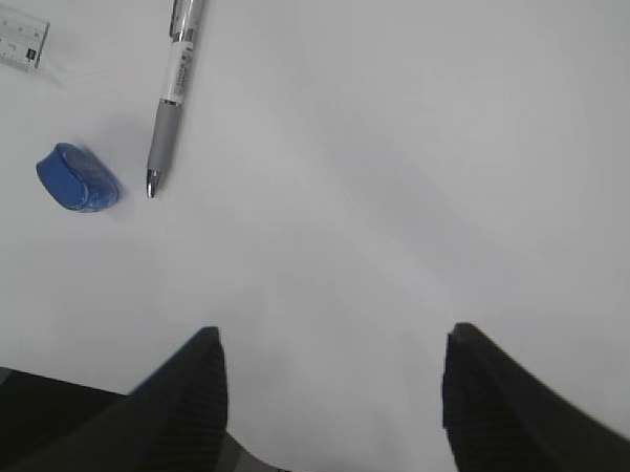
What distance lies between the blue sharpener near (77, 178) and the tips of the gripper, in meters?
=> Roughly 0.206 meters
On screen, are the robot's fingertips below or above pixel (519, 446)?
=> Above
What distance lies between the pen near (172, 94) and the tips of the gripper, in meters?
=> Roughly 0.215 meters
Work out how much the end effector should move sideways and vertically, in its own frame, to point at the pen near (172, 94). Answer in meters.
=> Left: 0.085 meters, up: 0.024 meters
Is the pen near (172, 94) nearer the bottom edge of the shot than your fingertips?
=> No
